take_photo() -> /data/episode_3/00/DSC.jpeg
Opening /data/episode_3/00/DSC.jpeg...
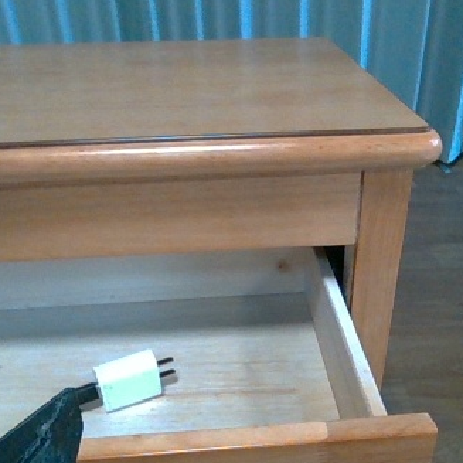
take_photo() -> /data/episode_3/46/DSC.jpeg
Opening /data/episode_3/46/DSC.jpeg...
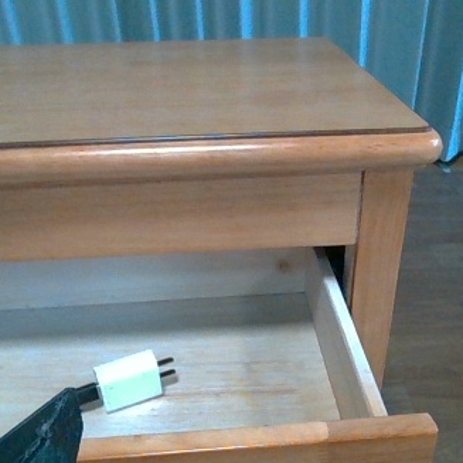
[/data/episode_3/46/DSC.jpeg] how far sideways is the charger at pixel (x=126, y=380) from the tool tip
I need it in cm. 11.0 cm left
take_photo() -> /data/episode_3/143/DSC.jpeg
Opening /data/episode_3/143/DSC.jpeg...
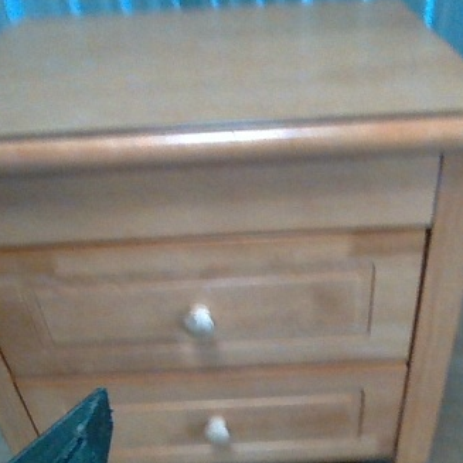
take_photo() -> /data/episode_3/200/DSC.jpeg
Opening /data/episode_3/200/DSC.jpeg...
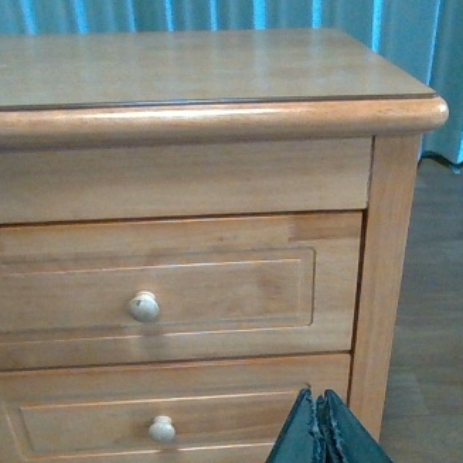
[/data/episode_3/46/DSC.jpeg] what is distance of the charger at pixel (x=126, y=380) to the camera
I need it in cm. ~43.7 cm
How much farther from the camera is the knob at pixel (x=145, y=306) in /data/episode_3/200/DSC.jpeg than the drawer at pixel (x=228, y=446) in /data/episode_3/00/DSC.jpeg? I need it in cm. 19.4 cm
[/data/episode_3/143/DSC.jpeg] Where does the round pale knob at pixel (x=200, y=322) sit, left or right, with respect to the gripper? left
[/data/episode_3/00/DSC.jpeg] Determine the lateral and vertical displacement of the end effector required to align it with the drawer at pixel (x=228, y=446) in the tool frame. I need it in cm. 2.3 cm left, 14.0 cm down
